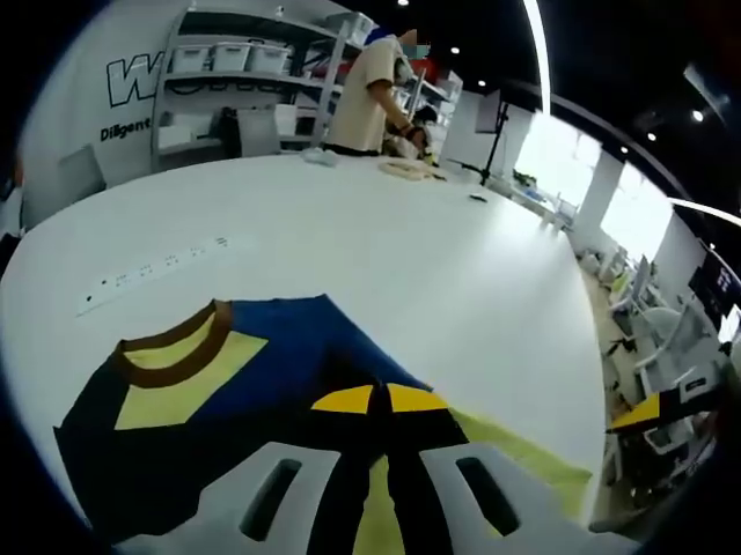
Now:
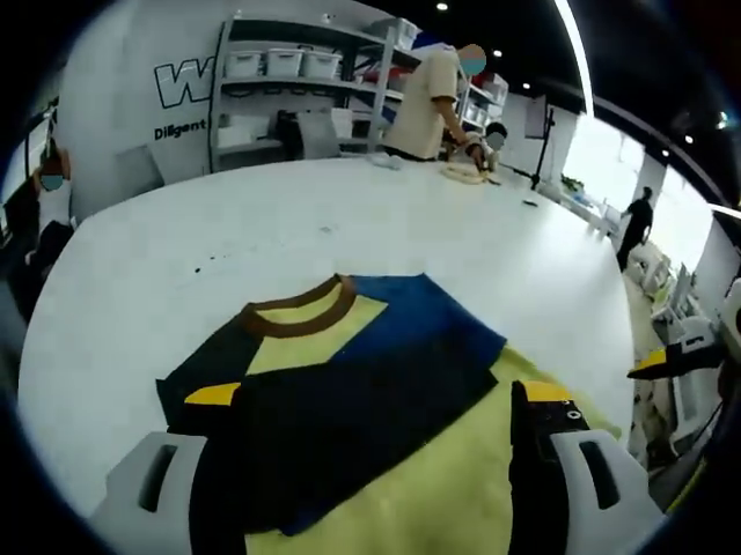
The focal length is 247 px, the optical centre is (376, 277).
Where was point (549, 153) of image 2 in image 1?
[501, 148]
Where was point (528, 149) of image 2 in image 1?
[478, 144]
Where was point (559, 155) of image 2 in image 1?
[512, 151]
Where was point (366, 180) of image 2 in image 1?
[289, 179]
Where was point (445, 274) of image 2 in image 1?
[357, 292]
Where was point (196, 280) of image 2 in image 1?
[85, 311]
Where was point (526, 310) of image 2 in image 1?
[463, 333]
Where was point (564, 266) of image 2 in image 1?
[514, 268]
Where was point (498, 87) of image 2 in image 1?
[452, 84]
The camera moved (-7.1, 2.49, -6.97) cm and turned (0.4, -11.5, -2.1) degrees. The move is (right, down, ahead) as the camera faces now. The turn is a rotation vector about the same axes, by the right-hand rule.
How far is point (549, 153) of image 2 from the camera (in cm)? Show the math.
Match in image 1: (501, 148)
Lens distortion: too large to triangulate
Depth: about 372.3 cm
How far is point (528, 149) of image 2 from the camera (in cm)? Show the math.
Match in image 1: (478, 144)
Lens distortion: too large to triangulate
Depth: about 386.1 cm
